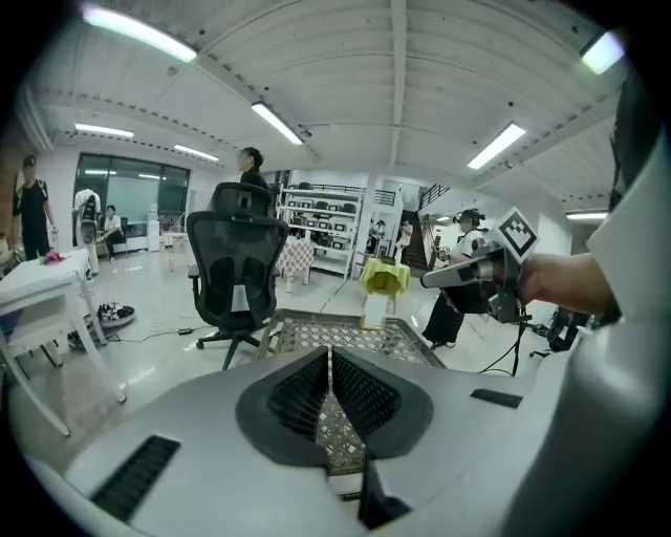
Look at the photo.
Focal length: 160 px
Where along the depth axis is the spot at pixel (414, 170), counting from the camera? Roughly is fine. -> 3.2 m
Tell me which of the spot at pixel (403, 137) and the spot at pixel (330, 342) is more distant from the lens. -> The spot at pixel (403, 137)
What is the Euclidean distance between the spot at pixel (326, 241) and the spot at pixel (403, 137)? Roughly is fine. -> 2.7 m
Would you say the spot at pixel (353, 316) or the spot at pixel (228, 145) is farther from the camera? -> The spot at pixel (228, 145)
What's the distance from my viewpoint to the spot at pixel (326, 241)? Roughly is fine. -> 3.8 m
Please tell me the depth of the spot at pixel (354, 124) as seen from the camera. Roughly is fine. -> 2.1 m
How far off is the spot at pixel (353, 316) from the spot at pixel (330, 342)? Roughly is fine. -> 0.2 m
